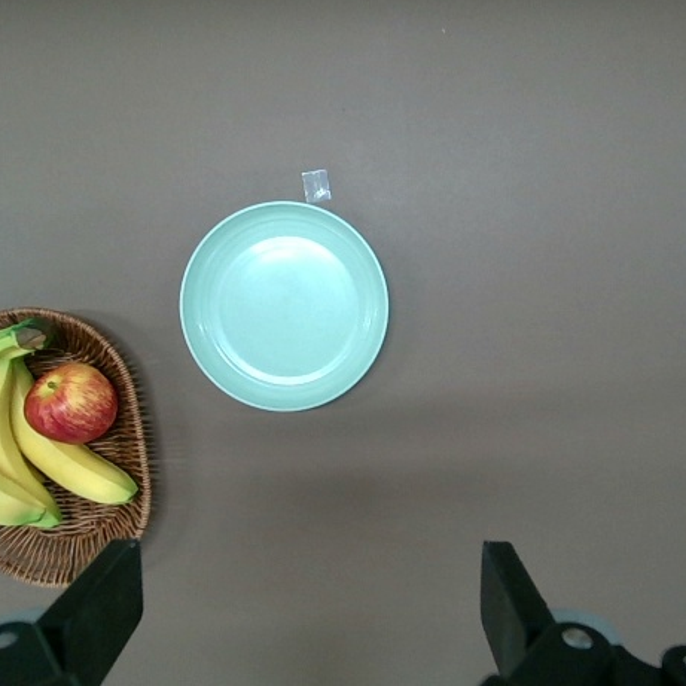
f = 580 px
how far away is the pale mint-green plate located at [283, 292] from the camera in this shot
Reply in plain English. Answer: The pale mint-green plate located at [283, 292] appears at a camera distance of 55.9 cm.
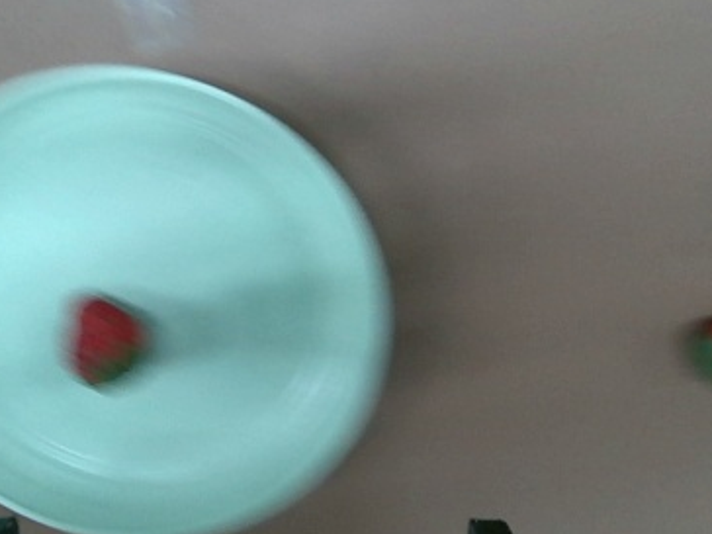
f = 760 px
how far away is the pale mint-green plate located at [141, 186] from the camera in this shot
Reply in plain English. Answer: The pale mint-green plate located at [141, 186] appears at a camera distance of 29.8 cm.
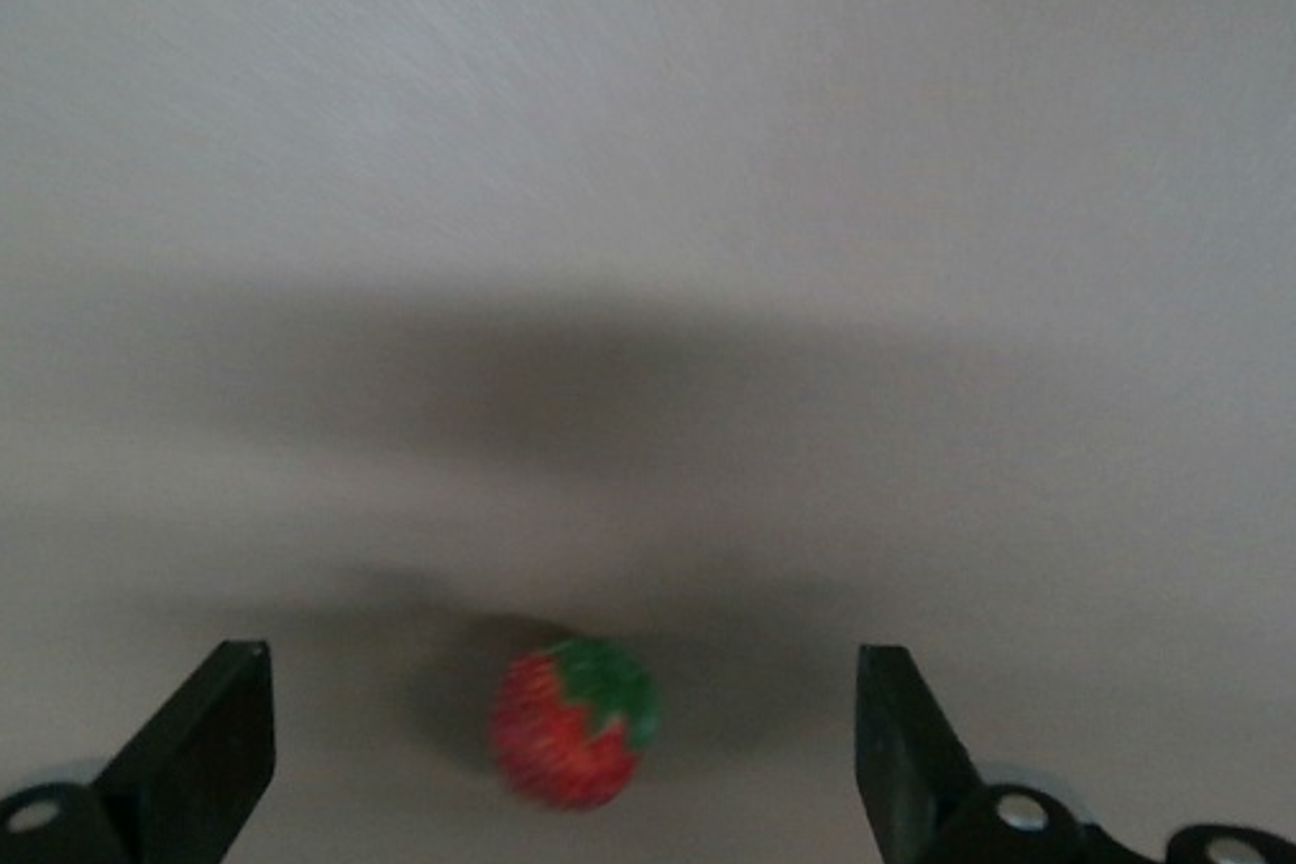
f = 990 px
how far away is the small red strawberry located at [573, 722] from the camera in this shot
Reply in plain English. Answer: The small red strawberry located at [573, 722] appears at a camera distance of 19.4 cm.
